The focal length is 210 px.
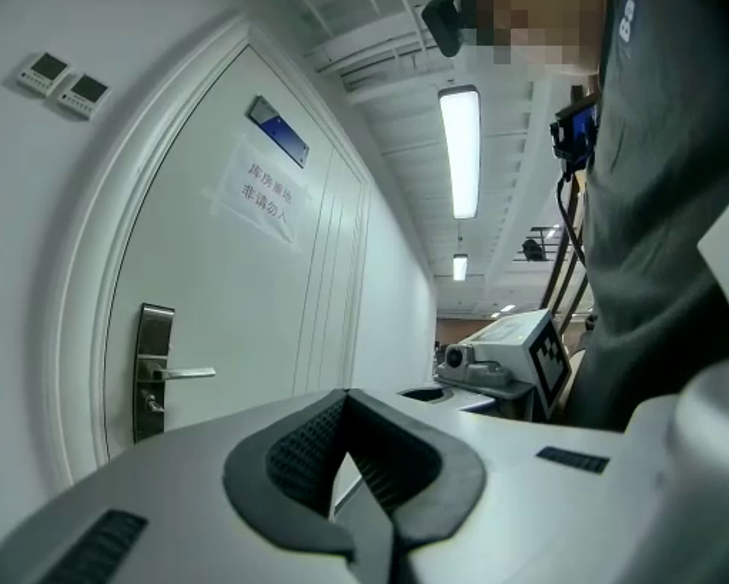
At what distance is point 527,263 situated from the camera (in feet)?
11.510

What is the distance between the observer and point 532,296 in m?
3.697

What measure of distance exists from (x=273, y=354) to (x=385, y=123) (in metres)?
1.605

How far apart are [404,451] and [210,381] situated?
0.566 m

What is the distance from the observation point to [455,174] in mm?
1292

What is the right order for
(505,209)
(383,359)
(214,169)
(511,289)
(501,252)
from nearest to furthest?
1. (214,169)
2. (383,359)
3. (505,209)
4. (501,252)
5. (511,289)

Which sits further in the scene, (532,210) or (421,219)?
(421,219)

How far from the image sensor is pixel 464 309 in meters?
4.501

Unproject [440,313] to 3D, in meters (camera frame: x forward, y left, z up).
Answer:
(4.562, -1.638, -0.465)

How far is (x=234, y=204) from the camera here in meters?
0.489

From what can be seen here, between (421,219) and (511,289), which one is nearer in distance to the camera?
(421,219)

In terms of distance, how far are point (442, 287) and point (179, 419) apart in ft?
13.255

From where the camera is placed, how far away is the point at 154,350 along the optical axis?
313 mm

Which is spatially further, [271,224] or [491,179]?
[491,179]

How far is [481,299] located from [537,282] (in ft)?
3.656

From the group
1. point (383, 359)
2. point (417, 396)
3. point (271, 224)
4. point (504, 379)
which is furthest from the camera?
point (383, 359)

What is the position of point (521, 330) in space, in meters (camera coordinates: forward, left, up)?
(0.161, -0.132, -0.033)

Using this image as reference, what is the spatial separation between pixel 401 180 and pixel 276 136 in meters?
1.510

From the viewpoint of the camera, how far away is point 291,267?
0.704 meters

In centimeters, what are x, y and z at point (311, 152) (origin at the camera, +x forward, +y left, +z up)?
(76.9, 20.8, 57.5)

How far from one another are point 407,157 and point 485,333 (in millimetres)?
1811

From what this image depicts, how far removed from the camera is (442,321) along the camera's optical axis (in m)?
4.516

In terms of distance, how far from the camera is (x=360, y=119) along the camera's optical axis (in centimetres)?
120.8
